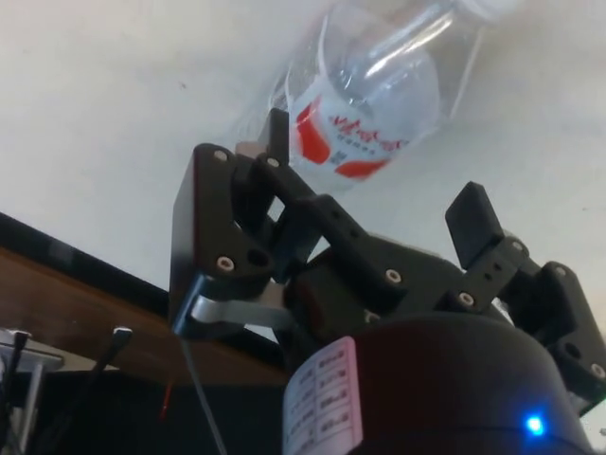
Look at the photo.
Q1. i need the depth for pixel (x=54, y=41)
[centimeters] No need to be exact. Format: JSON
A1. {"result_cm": 31}

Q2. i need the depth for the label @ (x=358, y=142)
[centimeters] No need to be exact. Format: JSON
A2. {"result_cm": 26}

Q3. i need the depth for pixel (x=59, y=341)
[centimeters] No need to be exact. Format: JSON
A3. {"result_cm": 113}

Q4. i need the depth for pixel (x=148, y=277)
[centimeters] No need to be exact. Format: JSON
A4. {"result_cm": 63}

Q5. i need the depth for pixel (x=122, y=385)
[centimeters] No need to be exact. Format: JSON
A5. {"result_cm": 144}

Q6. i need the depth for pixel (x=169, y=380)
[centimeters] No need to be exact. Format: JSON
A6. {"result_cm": 133}

